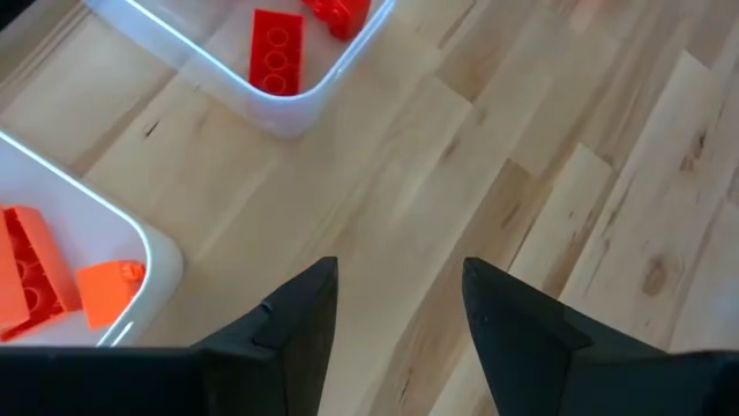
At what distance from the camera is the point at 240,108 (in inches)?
9.66

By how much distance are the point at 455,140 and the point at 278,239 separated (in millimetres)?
144

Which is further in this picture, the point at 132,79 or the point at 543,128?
the point at 543,128

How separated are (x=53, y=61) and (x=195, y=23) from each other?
0.088 m

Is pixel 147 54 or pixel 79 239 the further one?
pixel 147 54

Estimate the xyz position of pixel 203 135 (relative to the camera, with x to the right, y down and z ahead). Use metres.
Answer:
(-0.109, -0.049, 0.241)

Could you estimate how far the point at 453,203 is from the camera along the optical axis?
0.266m

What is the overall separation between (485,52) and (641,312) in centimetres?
23.2

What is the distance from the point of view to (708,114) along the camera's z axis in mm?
323

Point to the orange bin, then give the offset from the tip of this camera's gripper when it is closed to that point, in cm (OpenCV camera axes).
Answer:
(65,273), offset (-17.8, 1.5, 9.3)

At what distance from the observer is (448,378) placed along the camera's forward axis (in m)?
0.248

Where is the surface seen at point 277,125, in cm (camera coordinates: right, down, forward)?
(-6.3, -5.7, 24.8)

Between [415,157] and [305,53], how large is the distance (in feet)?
0.346

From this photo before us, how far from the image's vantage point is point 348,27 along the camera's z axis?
24.8cm

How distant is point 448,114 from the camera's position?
0.276 metres

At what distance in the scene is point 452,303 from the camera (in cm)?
25.6

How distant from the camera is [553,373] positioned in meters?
0.065
